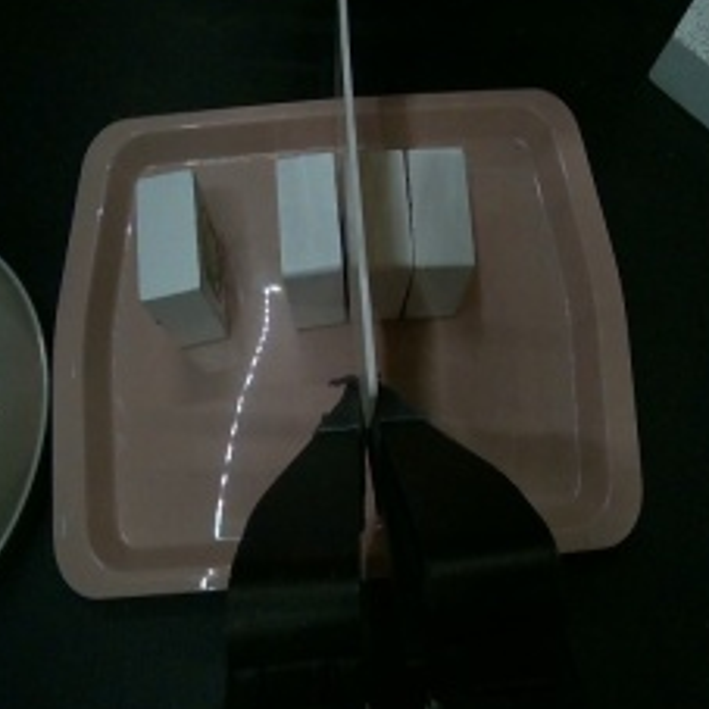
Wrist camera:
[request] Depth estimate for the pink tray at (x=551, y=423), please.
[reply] 19.4 cm
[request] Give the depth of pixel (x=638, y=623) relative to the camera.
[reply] 17.9 cm
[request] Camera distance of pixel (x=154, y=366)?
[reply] 19.7 cm
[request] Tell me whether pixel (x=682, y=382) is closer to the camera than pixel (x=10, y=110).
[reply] Yes
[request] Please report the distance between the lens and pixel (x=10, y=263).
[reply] 21.2 cm
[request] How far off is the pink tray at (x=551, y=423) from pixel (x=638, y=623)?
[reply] 6.3 cm
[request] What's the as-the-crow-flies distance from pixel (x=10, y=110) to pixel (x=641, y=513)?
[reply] 30.5 cm
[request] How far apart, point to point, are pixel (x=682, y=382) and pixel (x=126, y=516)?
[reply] 22.4 cm
